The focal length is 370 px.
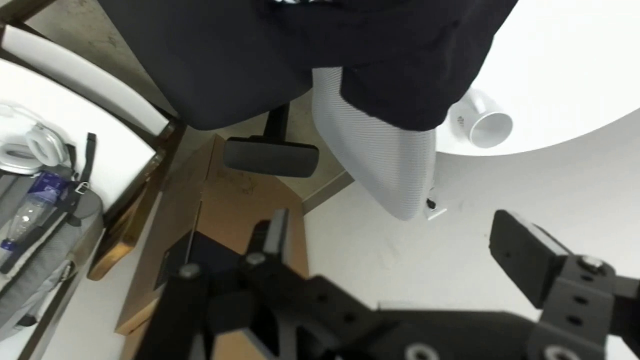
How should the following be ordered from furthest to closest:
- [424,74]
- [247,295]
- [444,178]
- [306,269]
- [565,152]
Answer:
[306,269] > [444,178] > [565,152] > [424,74] > [247,295]

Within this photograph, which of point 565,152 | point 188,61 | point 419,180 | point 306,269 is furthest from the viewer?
point 306,269

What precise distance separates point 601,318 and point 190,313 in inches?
3.84

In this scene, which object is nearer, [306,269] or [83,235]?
[83,235]

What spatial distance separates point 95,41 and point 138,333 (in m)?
1.03

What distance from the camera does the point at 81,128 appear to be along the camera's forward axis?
908 millimetres

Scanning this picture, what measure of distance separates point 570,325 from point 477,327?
2.0 centimetres

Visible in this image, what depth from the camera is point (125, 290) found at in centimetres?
125.6

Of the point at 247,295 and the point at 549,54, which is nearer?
the point at 247,295

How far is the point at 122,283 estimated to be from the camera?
127.0cm

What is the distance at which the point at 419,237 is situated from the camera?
4.165ft

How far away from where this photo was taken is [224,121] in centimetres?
103.4

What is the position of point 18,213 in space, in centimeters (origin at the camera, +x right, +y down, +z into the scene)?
(-77.0, 8.4, 94.0)

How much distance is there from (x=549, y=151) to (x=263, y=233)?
118.9 centimetres

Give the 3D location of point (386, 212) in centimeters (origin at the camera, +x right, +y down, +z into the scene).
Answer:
(26.1, 12.7, 144.3)

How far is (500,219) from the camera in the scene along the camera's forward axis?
0.15 m

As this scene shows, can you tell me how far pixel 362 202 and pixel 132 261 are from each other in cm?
92.3

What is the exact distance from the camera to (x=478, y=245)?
1108 millimetres

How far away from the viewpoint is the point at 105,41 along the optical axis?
133.6 cm

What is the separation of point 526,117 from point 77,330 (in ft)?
4.34

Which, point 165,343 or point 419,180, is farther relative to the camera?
point 419,180

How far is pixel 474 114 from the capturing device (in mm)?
666

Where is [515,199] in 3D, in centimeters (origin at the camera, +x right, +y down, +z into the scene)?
(58.6, 5.7, 109.7)
